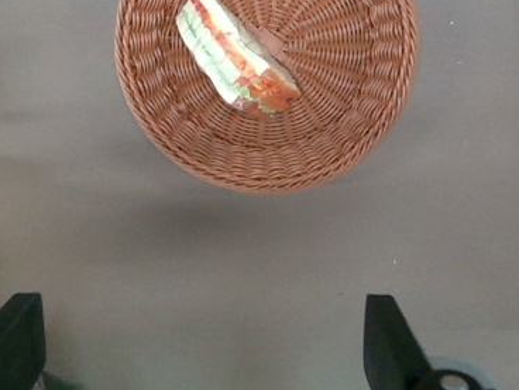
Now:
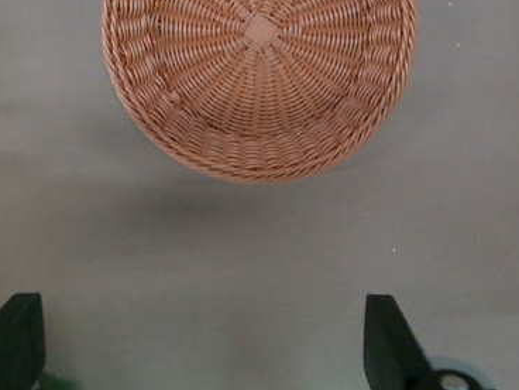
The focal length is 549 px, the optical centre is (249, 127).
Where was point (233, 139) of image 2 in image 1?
[238, 149]
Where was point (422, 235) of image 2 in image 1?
[423, 248]
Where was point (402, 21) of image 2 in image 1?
[403, 39]
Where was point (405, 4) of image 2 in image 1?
[406, 22]
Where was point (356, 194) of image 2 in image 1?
[358, 206]
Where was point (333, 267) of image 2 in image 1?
[335, 278]
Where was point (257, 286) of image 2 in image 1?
[259, 294]
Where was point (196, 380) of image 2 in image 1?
[198, 387]
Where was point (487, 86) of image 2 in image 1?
[487, 103]
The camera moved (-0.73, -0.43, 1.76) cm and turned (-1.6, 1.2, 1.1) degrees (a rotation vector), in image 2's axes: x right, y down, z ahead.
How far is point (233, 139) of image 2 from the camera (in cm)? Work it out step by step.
In image 1: (238, 149)
Lens distortion: small
Without the rotation = (238, 149) rotated by (1.6, -1.2, -1.1) degrees = (227, 134)
Shift in x = 227 − 233 = -6 px, too small to triangulate
Estimated depth ≈ 57.1 cm
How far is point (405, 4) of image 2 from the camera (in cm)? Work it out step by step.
In image 1: (406, 22)
Lens distortion: small
Without the rotation = (406, 22) rotated by (1.6, -1.2, -1.1) degrees = (392, 4)
Shift in x = 392 − 405 = -13 px
Pixels from centre = 392 − 249 = 143 px
Depth = (focal length × move right − pixels from centre × move ahead) ÷ shift = (549 × (-0.73) − 143 × 1.76) ÷ (-13) = (-400.77 − 251.68) ÷ (-13) = -652.45 ÷ (-13) = 50.2 cm
